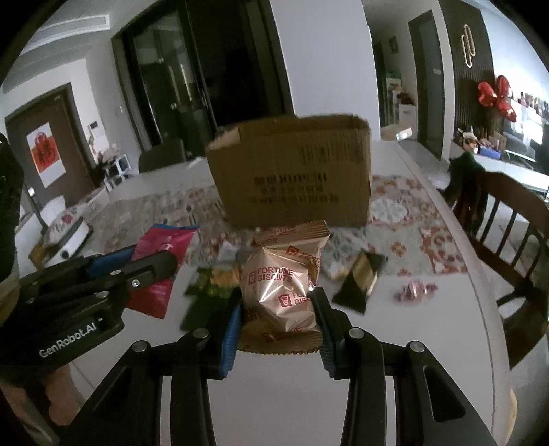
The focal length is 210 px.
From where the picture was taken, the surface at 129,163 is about 1824 mm away.
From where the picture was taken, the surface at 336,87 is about 1097 mm away.
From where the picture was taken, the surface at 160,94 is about 1403 mm away.
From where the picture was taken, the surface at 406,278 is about 226 mm away.
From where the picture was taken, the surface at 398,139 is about 1538 mm away.
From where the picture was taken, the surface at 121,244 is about 425 mm away.
